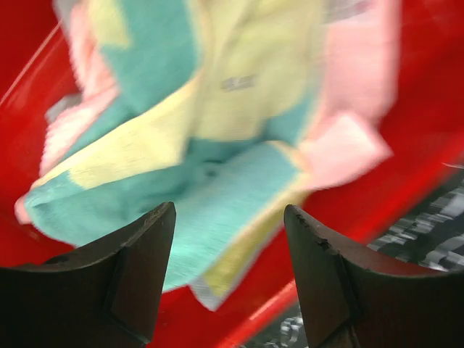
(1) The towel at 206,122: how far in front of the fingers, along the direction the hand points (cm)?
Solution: 8.1 centimetres.
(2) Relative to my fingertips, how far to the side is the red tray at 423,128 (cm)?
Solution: Right 14.5 centimetres.
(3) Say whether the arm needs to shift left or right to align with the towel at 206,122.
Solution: Left.
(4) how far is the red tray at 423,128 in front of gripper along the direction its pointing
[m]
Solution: 0.084 metres.
